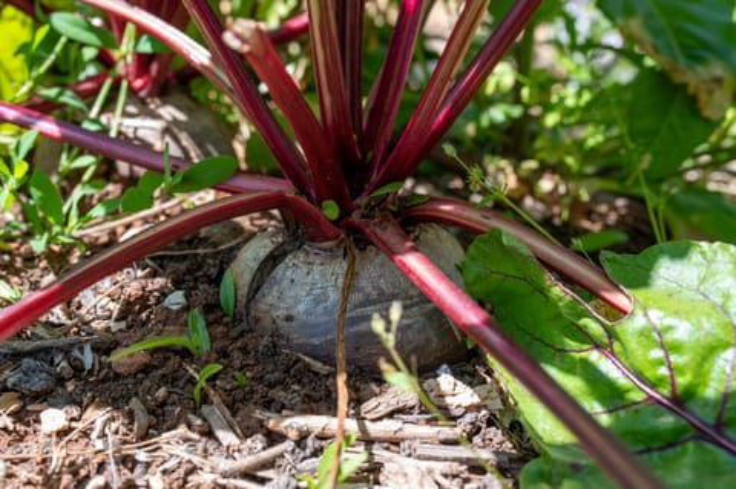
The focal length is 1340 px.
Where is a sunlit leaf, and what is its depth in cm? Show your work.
Pixel: (82, 29)
Endpoints: (49, 17), (117, 43)
Apparent size = √((117 − 49)² + (43 − 17)²) = 73 px
Physical size ≈ 3.4 cm
Depth = focal length × physical size / apparent size = 1340 × 3.4 / 73 = 62.4 cm
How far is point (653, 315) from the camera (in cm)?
51.3
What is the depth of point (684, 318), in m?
0.510
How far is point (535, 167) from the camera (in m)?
0.788
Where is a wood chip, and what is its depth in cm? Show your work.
Pixel: (361, 429)
Endpoints: (267, 423), (457, 434)
Apparent size = √((457 − 267)² + (434 − 423)²) = 190 px
Physical size ≈ 7.5 cm
Depth = focal length × physical size / apparent size = 1340 × 7.5 / 190 = 52.9 cm
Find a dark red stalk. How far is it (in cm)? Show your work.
Pixel: (529, 238)
Endpoints: (410, 207), (630, 299)
Apparent size = √((630 − 410)² + (299 − 207)²) = 238 px
Physical size ≈ 9.7 cm
Depth = focal length × physical size / apparent size = 1340 × 9.7 / 238 = 54.6 cm
